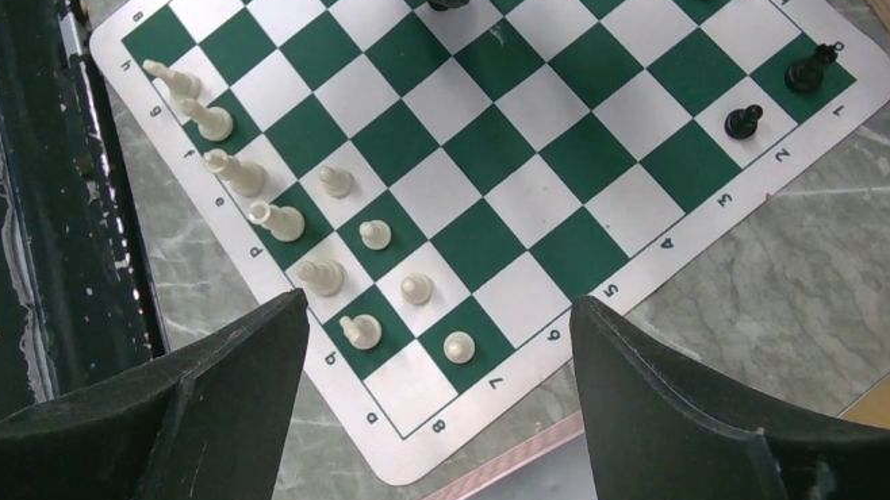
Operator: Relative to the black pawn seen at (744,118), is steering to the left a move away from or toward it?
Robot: away from
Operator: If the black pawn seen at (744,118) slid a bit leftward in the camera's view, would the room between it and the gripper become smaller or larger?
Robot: smaller
